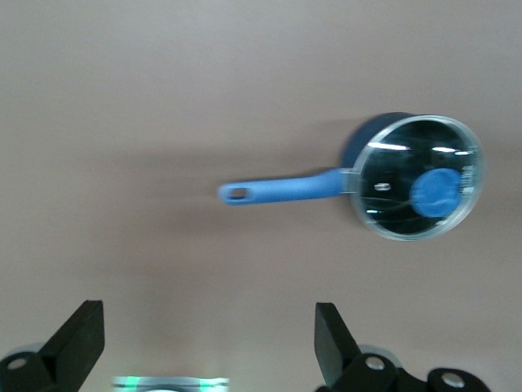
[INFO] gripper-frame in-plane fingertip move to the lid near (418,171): 24.8 centimeters to the right; 3.8 centimeters up
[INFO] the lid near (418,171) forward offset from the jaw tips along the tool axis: 29.9 centimeters
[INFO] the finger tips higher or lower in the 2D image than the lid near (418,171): lower
